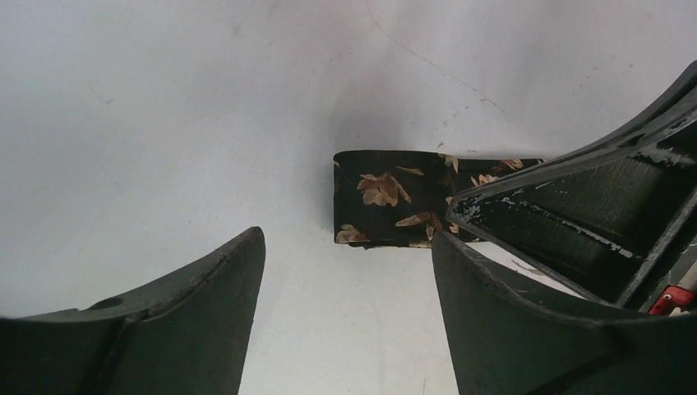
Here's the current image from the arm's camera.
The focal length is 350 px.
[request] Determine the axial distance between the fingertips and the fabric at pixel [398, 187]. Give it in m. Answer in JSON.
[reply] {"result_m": 0.06}
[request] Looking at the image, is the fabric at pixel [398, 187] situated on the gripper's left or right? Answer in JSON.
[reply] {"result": "right"}
